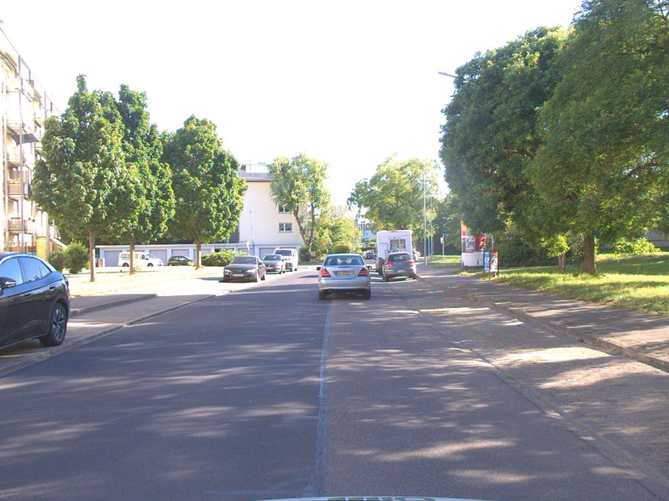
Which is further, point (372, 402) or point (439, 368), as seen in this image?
point (439, 368)

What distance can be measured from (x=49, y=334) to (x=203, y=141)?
40406mm

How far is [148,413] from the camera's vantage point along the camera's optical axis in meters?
6.69

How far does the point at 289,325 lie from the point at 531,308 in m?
5.76

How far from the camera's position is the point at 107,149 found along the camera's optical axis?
103 feet

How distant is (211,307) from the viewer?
20.6m

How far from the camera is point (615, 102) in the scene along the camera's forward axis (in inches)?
609

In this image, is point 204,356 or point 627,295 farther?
point 627,295

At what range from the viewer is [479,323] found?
14436mm

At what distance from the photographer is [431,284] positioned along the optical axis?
30.4 m

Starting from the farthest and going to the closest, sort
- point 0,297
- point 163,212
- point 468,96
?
point 163,212
point 468,96
point 0,297

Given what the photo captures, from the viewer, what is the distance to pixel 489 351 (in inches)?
415

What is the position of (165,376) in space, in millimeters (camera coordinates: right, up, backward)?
(-2192, -1563, -8820)

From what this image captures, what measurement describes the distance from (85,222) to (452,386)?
25.7 metres

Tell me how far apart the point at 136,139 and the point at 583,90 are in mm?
32506

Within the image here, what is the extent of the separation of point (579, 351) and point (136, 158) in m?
36.5

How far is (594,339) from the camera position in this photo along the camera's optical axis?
11.0 m

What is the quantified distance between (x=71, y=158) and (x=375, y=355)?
24.2 m

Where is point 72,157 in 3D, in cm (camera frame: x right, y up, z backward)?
(-1175, 399, -3043)

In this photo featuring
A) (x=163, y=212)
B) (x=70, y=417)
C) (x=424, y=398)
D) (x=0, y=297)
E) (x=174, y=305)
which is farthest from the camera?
(x=163, y=212)

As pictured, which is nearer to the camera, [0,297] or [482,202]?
[0,297]

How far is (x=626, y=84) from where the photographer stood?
15271 mm

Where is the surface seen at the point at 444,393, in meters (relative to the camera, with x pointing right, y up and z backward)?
(1.21, -1.50, -7.42)
